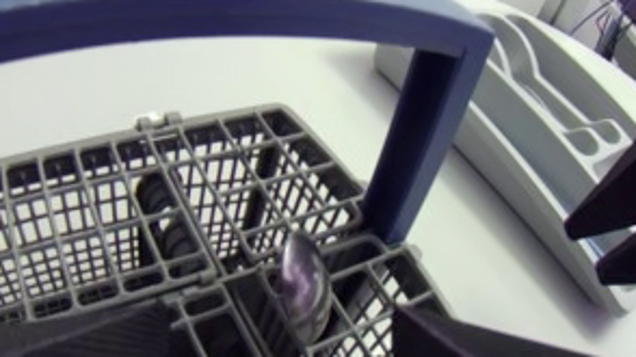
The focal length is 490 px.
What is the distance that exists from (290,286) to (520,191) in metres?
0.288

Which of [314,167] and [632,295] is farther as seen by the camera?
[632,295]

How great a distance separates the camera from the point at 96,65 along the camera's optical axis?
38.9cm

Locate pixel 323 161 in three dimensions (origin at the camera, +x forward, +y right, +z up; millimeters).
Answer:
(194, 2, 7)

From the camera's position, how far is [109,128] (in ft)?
1.121

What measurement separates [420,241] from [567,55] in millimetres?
389

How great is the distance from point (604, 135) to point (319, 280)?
1.536 ft

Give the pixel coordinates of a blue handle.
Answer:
(74, 18)

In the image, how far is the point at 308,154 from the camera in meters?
0.198

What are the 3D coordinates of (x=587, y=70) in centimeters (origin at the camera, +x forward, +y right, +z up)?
(54.7, 34.3, 13.9)

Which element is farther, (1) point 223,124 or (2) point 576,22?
(2) point 576,22

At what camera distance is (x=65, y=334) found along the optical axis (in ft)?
0.221

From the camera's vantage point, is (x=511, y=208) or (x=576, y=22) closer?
(x=511, y=208)

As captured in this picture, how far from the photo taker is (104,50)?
40.7cm

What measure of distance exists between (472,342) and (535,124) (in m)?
0.407

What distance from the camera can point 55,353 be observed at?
0.063 m

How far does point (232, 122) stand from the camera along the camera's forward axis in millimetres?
197

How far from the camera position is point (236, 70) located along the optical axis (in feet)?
1.419
